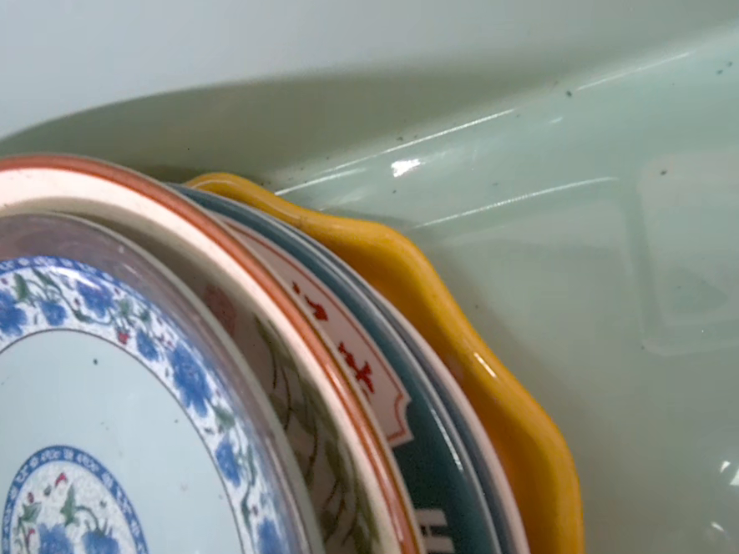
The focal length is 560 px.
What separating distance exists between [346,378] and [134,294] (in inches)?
1.68

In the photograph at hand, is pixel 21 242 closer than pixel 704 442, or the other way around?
pixel 21 242

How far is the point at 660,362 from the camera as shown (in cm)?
13.5

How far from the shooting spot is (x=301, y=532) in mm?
78

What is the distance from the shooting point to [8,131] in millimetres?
113

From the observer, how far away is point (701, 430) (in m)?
0.13

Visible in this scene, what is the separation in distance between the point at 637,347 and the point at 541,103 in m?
0.06

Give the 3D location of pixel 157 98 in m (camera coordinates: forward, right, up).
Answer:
(0.114, -0.044, 0.034)

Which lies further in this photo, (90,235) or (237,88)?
(237,88)

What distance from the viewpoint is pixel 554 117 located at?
144 mm

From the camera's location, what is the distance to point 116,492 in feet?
0.37

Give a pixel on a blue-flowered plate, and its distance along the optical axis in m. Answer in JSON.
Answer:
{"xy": [79, 510], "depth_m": 0.117}

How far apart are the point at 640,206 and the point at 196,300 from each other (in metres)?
0.10

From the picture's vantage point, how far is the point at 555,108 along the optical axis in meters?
0.14

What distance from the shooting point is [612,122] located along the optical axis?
141mm

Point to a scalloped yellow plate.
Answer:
(540, 465)

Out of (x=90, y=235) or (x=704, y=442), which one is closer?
(x=90, y=235)

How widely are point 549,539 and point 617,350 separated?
0.149 ft

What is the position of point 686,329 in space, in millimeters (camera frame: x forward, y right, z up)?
(134, 67, -12)
